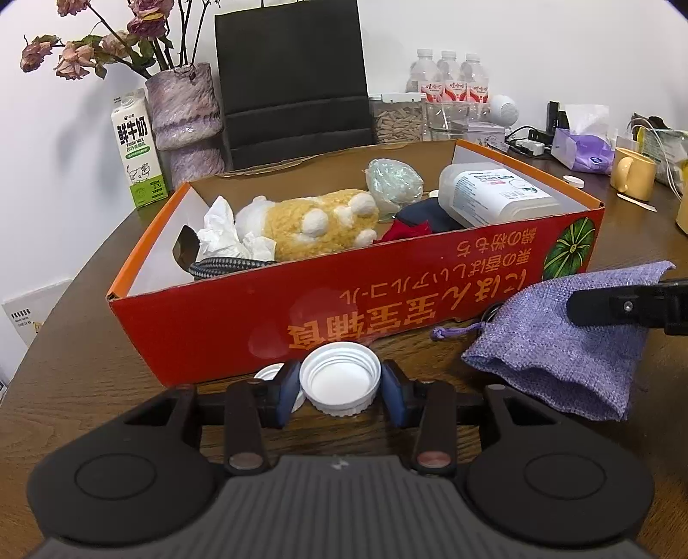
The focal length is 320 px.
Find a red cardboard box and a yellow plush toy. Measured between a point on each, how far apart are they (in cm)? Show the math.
Red cardboard box: at (240, 323), depth ≈ 15.2 cm
Yellow plush toy: at (340, 220), depth ≈ 24.4 cm
Difference in the image plane ≈ 8.5 cm
Depth difference = 24.4 - 15.2 = 9.2 cm
Distance = sqrt(difference in the image plane^2 + depth difference^2) = sqrt(8.5^2 + 9.2^2) = 12.5 cm
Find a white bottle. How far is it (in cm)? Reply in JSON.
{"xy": [426, 78], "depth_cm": 55.2}
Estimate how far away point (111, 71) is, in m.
0.434
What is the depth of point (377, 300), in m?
0.165
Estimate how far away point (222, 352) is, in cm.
16.2
